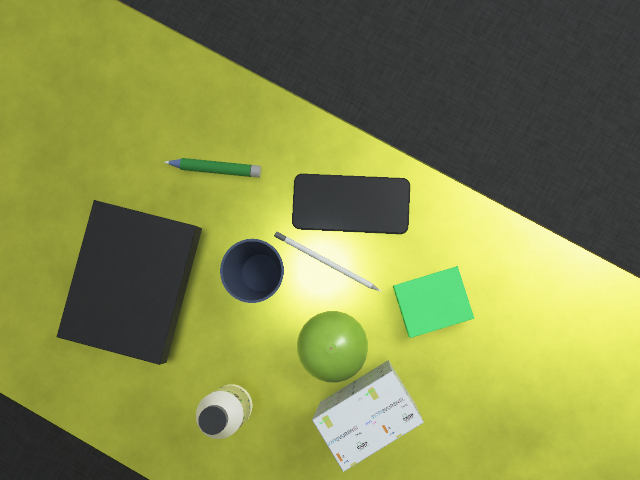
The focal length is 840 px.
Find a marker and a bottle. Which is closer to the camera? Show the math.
Marker: pixel (216, 167), depth ~ 103.1 cm
Bottle: pixel (223, 411), depth ~ 90.1 cm
Depths: 90.1 < 103.1
Answer: bottle
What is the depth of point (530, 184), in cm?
184.7
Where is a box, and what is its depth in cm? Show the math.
Position in the image: (366, 416)
Edges: (325, 440), (406, 391)
Size in pixels = sqrt((406 - 325)**2 + (440 - 391)**2) = 95 px
Real size ~ 9.7 cm
Depth = focal length * real size / size in pixels = 840 * 9.7 / 95 = 85.8 cm
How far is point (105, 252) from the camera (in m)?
1.009
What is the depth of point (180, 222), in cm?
100.7
